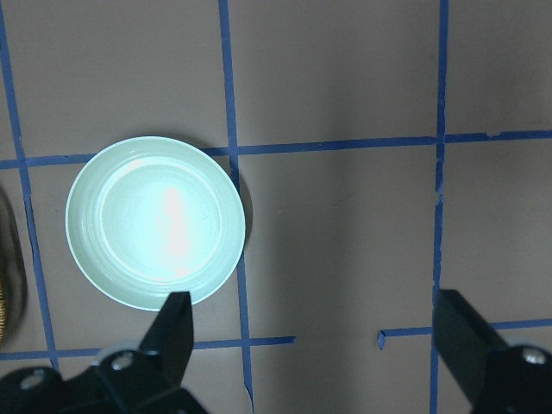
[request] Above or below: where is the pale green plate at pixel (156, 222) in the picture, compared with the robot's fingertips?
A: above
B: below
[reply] A
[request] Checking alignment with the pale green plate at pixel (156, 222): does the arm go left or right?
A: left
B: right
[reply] A
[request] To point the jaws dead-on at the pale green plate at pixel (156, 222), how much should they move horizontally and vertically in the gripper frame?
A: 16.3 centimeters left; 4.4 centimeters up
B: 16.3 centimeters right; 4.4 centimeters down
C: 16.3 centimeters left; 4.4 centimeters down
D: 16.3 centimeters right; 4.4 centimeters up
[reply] C
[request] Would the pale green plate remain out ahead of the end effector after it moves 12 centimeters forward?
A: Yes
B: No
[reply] A
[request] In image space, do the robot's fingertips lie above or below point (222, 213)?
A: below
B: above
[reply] A
